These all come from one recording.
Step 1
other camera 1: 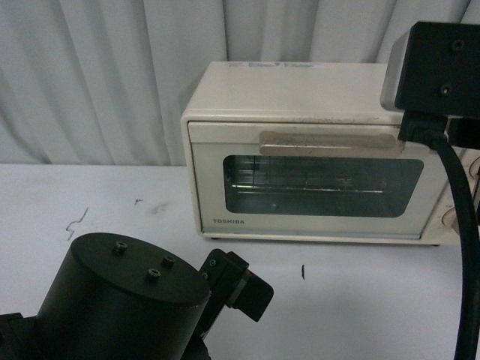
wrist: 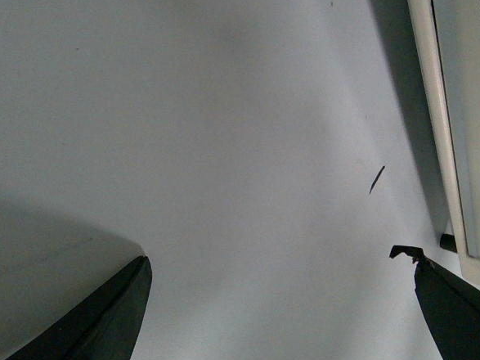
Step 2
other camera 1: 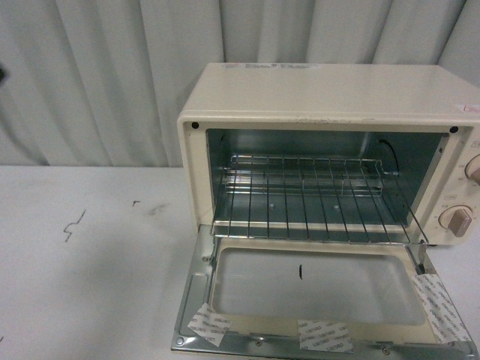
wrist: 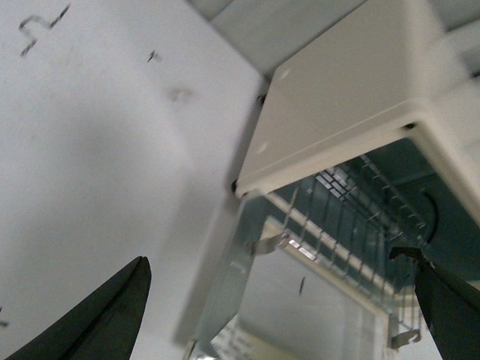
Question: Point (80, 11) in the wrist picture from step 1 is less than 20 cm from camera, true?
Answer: yes

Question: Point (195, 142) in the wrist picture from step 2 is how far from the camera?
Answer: 33 cm, roughly.

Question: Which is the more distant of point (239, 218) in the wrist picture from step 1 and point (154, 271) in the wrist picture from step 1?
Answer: Looks like point (239, 218) in the wrist picture from step 1.

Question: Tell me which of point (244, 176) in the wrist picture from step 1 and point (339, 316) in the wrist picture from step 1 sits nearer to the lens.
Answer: Point (244, 176) in the wrist picture from step 1 is the nearer one.

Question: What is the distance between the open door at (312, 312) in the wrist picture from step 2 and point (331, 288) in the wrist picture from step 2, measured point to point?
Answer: About 5 cm, straight-line.

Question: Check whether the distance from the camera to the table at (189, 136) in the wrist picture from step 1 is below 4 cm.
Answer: no

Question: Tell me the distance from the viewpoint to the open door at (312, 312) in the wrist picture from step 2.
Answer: About 35 cm.

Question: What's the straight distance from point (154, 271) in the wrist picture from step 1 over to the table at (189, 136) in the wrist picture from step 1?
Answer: About 4 cm apart.

